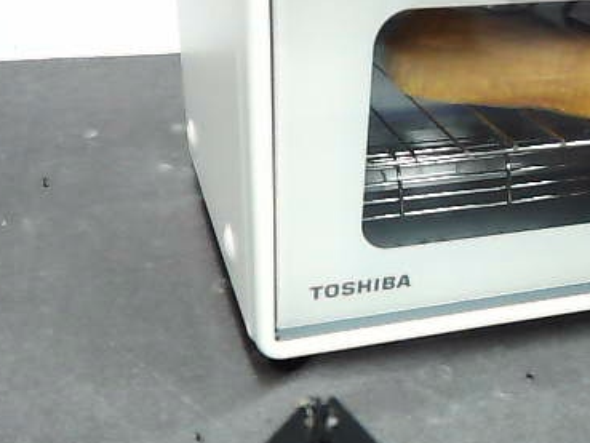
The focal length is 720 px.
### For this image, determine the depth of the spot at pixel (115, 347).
Maybe 330 mm.

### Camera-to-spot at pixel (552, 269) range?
299 mm, roughly.

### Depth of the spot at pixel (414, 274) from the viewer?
About 282 mm.

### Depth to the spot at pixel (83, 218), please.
437 mm.

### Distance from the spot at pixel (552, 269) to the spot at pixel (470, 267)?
~39 mm

